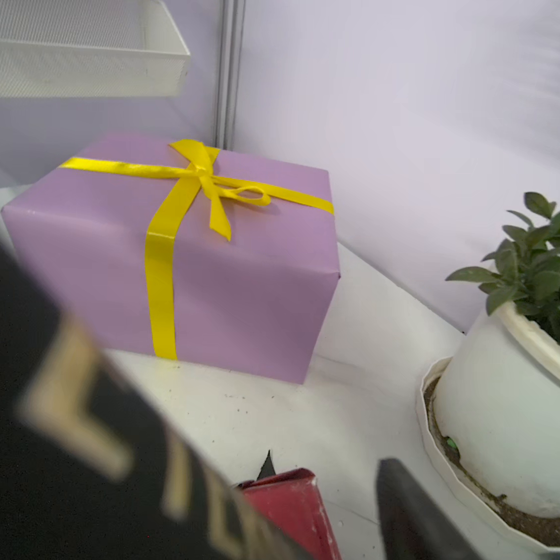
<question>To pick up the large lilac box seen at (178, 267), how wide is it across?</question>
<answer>23.6 cm</answer>
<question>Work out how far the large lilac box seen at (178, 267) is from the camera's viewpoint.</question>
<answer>23.9 cm</answer>
